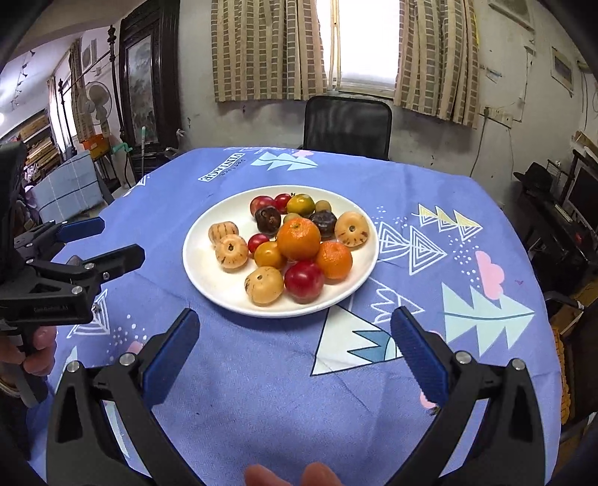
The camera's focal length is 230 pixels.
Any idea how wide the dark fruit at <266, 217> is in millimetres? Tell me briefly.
Looks like 35 mm.
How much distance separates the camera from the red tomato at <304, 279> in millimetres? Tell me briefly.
About 229 mm.
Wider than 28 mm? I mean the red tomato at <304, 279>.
yep
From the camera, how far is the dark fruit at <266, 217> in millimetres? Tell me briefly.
Somewhere near 314 mm.
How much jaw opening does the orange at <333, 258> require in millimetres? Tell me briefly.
Just about 42 mm.
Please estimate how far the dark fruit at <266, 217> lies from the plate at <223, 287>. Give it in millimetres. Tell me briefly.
Best guess: 114 mm.
